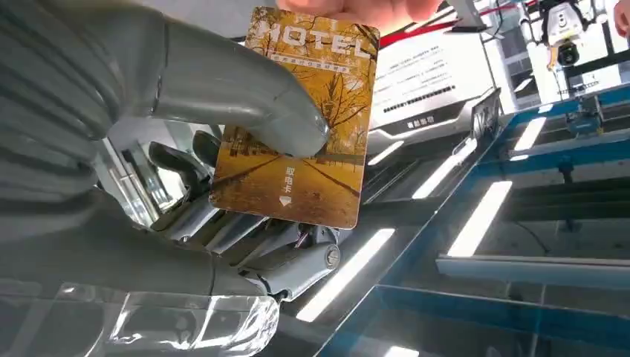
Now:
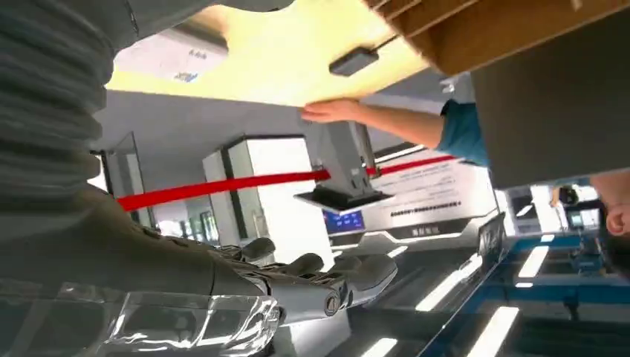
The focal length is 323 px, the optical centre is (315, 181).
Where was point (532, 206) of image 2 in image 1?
[531, 79]
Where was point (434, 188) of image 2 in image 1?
[426, 75]
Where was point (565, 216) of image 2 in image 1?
[564, 79]
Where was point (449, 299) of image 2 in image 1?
[445, 184]
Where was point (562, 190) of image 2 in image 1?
[561, 48]
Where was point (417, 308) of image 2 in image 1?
[413, 197]
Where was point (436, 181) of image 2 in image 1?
[427, 66]
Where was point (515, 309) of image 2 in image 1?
[509, 183]
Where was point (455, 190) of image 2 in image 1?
[448, 73]
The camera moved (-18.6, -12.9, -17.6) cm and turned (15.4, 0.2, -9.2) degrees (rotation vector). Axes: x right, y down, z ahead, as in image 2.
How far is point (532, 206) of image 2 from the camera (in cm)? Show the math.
Match in image 1: (531, 79)
Lens distortion: small
Without the rotation = (531, 79) rotated by (-15.4, -0.2, 9.2) degrees = (529, 203)
Shift in x = 529 - 532 = -3 px, too small to triangulate
Depth by eye ≈ 551.1 cm
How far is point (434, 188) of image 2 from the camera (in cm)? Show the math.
Match in image 1: (426, 75)
Lens distortion: small
Without the rotation = (426, 75) rotated by (-15.4, -0.2, 9.2) degrees = (428, 183)
Shift in x = 428 - 434 = -6 px, too small to triangulate
Depth by eye ≈ 658.9 cm
